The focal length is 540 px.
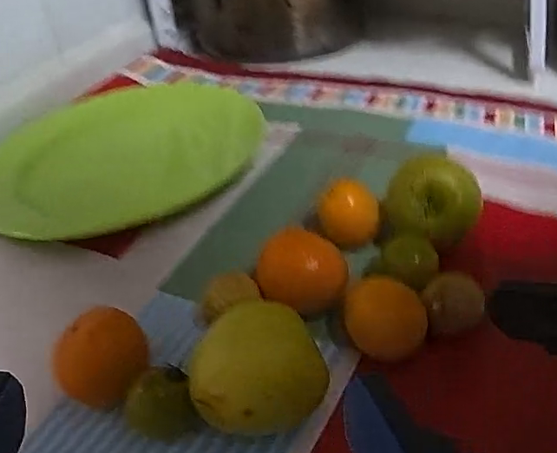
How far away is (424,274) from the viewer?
0.756 feet

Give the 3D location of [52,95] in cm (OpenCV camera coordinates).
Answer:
(-20.3, -12.3, 44.6)

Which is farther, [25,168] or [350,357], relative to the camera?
[25,168]

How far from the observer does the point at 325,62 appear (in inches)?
20.07

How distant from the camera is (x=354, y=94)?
43.8 centimetres

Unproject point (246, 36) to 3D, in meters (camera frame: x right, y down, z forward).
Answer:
(-0.027, -0.187, 0.503)

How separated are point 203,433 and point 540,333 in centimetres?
12.9

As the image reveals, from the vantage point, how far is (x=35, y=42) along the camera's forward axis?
1.429ft

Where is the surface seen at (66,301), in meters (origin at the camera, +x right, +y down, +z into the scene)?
(-0.111, 0.040, 0.262)

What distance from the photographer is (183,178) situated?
33.7 centimetres

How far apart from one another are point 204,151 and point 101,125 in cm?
11.6

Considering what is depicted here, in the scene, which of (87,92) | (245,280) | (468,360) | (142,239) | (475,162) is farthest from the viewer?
(87,92)

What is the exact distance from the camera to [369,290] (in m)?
0.213

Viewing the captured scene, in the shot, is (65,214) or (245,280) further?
(65,214)

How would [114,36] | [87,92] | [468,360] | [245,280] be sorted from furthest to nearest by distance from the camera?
1. [114,36]
2. [87,92]
3. [245,280]
4. [468,360]

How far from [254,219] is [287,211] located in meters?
0.020

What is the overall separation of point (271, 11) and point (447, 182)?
0.311 metres

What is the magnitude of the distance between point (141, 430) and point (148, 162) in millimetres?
225

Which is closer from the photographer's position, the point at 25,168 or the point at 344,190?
the point at 344,190

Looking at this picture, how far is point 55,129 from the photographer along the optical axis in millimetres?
415

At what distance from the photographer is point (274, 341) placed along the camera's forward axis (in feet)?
0.582

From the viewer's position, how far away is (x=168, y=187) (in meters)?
0.330

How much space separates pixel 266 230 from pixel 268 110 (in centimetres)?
16.4
